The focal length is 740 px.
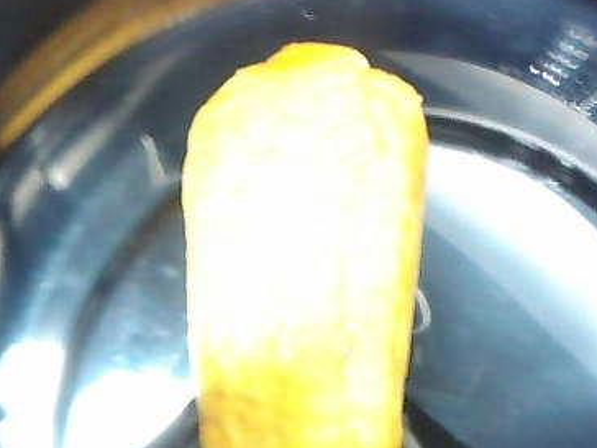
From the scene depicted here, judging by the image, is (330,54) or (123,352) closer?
(330,54)

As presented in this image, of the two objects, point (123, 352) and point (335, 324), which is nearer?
point (335, 324)

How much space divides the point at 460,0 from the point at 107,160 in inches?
2.99

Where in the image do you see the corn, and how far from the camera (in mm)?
[304, 355], 102 mm

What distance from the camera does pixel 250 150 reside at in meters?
0.110

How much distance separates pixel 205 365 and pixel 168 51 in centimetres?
6.6

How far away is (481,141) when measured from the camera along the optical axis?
17.1cm

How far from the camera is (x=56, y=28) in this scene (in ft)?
0.426

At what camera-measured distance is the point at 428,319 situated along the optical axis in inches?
6.91

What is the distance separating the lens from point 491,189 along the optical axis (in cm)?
17.6

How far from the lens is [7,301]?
153 millimetres

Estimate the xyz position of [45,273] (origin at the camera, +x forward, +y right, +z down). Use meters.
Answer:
(0.156, -0.054, 0.010)

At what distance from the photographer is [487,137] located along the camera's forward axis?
0.169 metres

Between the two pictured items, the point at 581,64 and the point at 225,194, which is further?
the point at 581,64

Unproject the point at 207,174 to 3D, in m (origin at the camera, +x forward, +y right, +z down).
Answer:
(0.110, -0.014, -0.007)

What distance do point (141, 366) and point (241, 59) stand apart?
71 millimetres

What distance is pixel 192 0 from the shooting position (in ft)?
0.448

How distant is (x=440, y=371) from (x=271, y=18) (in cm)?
9.0
